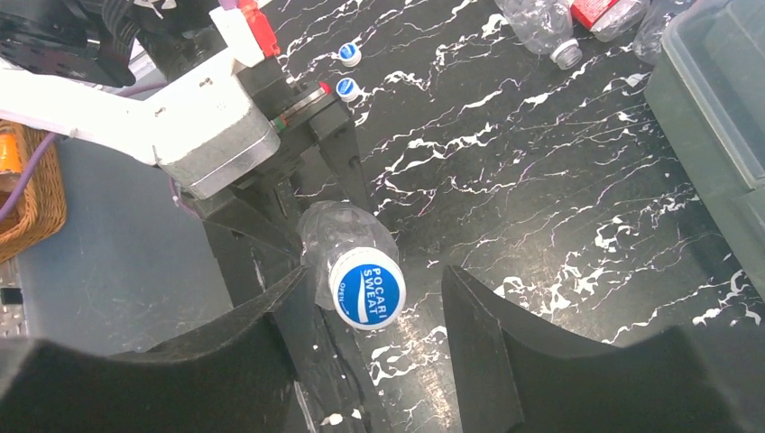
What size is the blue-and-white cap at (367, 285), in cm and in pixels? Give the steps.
Physical size ≈ 3.3 cm
Edge pixels: (359, 248), (377, 328)
Size in pixels = √((377 - 359)² + (328 - 248)²) = 82 px
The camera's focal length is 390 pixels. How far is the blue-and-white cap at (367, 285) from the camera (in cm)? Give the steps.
Depth = focal length · physical size / size in pixels = 390 · 3.3 / 82 = 15.7 cm
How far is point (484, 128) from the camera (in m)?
0.502
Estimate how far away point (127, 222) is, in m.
0.637
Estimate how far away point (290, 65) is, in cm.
60.5
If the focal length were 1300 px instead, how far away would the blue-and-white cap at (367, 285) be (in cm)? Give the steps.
Depth = focal length · physical size / size in pixels = 1300 · 3.3 / 82 = 52.3 cm
